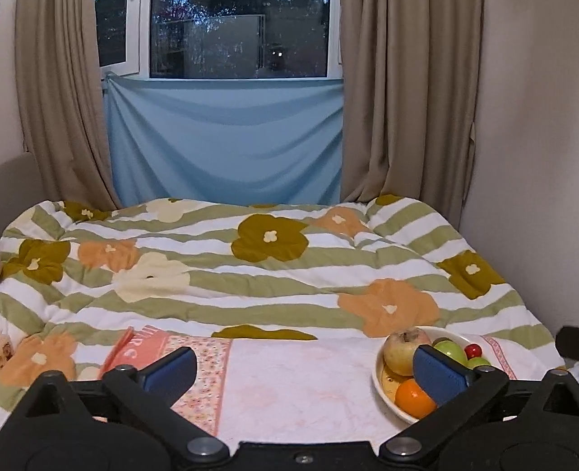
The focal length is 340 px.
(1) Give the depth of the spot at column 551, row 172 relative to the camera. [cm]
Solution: 89.7 cm.
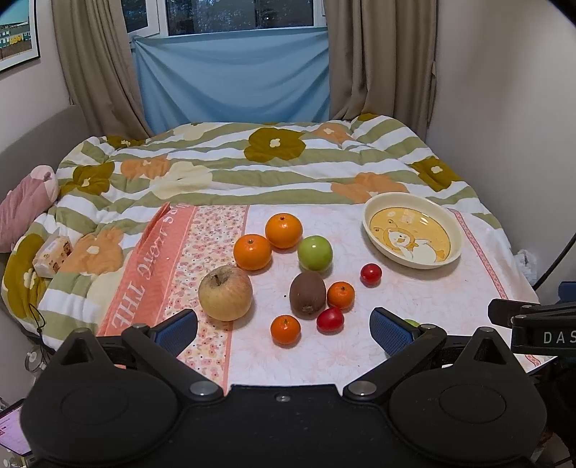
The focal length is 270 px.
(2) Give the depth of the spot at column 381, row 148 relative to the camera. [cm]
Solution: 113.0 cm.
